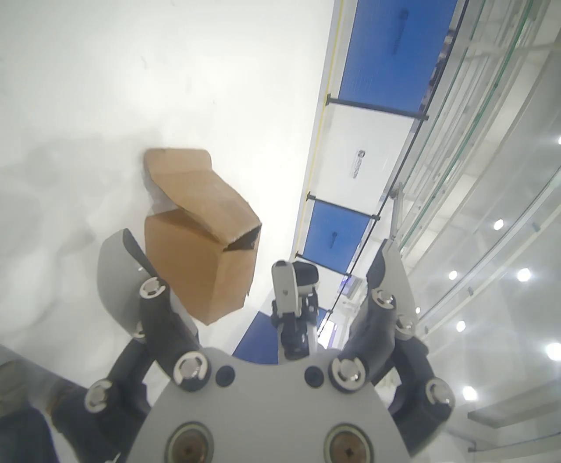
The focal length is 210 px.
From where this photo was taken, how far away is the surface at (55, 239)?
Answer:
12.5 centimeters.
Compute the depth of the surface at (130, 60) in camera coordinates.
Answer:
12.7 centimeters.
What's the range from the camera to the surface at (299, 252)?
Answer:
453.3 centimeters.
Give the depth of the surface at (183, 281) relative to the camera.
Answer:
18.4 centimeters.
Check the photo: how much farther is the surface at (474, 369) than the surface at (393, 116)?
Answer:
144.8 centimeters.
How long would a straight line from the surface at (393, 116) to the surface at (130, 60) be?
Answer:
319.5 centimeters.
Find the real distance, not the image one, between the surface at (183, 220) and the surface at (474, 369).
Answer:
645.1 centimeters.
